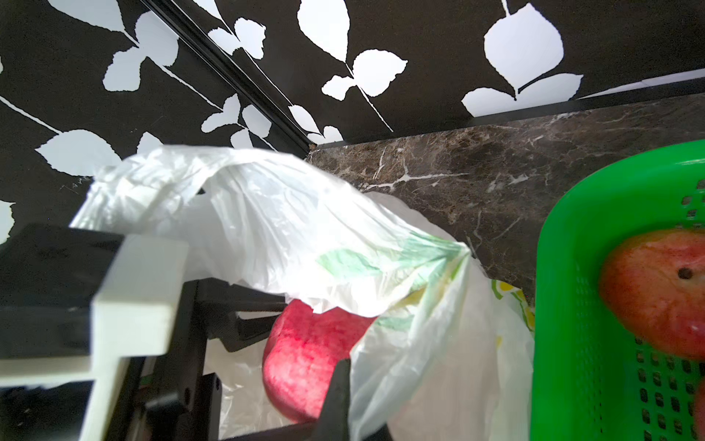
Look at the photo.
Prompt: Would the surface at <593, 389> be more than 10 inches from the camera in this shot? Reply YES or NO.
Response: NO

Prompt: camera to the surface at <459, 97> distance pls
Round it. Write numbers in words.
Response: fifteen inches

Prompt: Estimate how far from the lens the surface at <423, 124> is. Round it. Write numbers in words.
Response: eighteen inches

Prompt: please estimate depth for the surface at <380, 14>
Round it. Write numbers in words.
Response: thirteen inches

